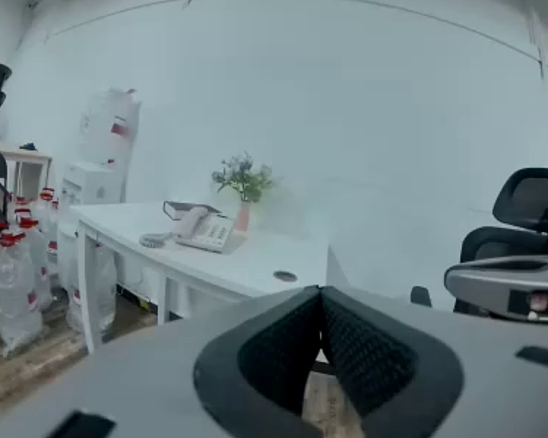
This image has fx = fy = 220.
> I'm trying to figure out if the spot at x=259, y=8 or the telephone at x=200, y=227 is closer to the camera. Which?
Going with the telephone at x=200, y=227.
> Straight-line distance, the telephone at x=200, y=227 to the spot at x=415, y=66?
It's about 120.1 cm.
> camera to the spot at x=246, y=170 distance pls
The spot at x=246, y=170 sits about 88.2 cm away.
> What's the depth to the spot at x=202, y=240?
Around 67.2 cm.
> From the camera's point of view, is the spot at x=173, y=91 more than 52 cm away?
Yep
